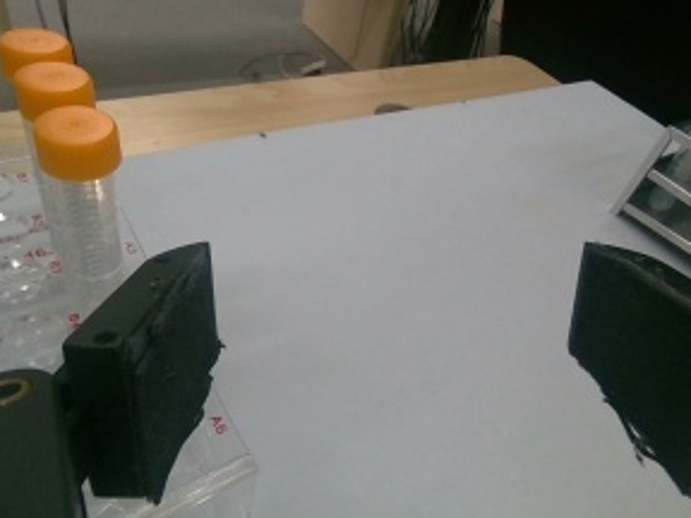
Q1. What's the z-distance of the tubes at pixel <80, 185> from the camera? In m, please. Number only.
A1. 0.141

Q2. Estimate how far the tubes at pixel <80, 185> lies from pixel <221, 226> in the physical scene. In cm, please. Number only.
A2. 15.4

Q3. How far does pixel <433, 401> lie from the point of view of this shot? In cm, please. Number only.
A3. 24.2

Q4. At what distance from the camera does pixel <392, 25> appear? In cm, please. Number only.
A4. 177.2

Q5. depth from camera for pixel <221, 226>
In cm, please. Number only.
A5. 29.4

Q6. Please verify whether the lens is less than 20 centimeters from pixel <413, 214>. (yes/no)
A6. no

